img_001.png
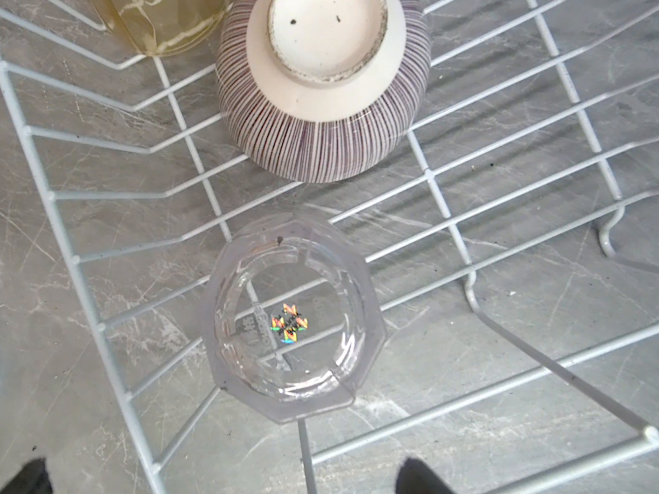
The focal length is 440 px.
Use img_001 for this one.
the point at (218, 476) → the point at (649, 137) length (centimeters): 28.9
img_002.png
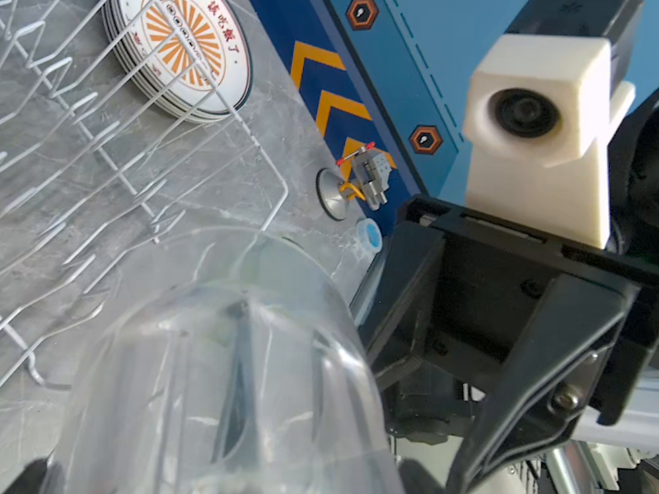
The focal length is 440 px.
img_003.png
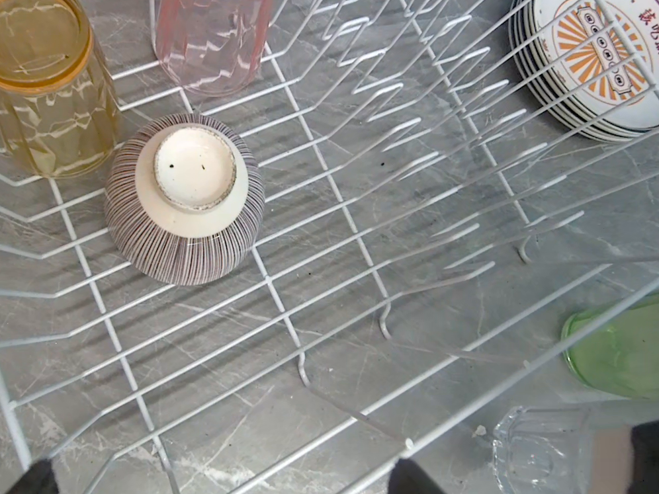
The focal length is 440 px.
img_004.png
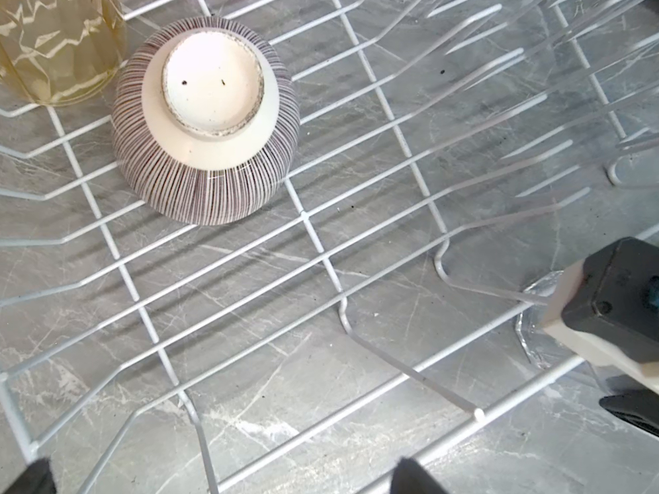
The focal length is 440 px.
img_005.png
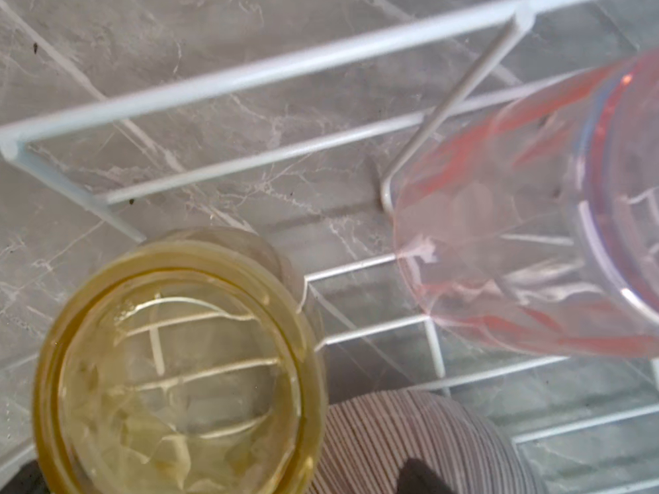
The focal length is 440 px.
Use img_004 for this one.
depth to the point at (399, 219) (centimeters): 30.6
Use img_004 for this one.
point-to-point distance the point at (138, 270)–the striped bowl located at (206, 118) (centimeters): 11.0
